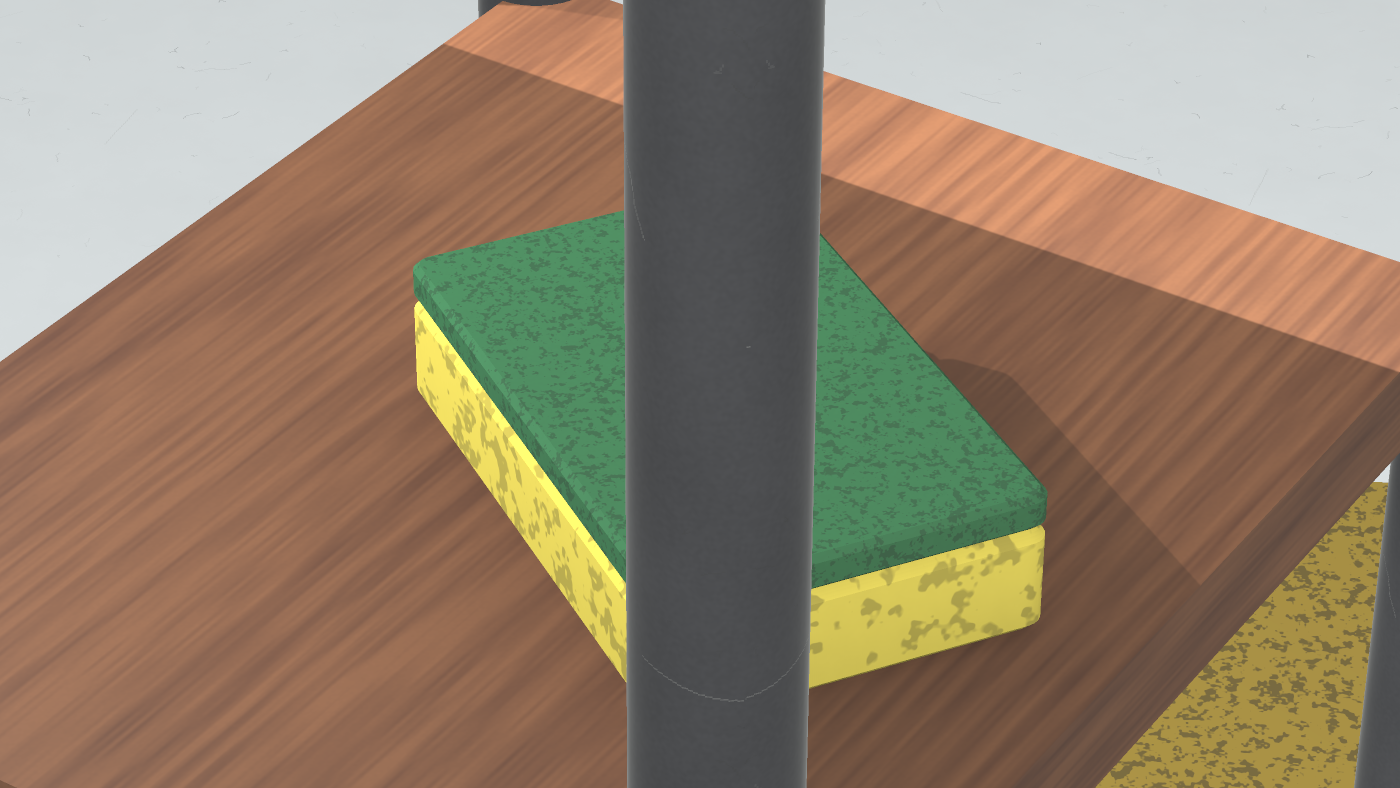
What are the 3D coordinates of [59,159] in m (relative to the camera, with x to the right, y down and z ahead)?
(-0.391, -0.143, 2.764)

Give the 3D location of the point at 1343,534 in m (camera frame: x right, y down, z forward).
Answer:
(0.166, 0.036, 1.168)

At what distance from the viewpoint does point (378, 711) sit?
63.7 centimetres

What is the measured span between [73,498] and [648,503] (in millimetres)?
191

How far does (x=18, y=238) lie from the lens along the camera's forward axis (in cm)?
269.0

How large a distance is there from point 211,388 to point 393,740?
0.092m

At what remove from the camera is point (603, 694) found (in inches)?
25.19

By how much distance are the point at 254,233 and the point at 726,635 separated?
24.2 cm

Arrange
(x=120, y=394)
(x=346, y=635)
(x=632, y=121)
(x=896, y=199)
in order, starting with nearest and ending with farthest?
(x=632, y=121) < (x=346, y=635) < (x=120, y=394) < (x=896, y=199)

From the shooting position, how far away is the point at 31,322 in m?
2.616

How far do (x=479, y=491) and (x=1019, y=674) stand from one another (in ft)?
0.295

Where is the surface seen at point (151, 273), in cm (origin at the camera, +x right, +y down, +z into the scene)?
(-8.8, -1.9, 72.9)

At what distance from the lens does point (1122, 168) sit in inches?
108.71

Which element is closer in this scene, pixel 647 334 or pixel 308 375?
pixel 647 334

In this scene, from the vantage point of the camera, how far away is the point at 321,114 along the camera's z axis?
2809 mm

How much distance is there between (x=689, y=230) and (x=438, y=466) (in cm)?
20.6

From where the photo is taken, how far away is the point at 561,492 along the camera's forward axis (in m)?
0.646

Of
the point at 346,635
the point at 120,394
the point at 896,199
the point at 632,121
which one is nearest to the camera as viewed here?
the point at 632,121

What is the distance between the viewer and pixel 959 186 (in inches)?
29.60

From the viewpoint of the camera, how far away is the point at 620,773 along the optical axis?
626 mm

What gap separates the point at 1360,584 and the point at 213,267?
0.492 meters

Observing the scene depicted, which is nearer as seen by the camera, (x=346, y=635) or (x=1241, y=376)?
(x=346, y=635)
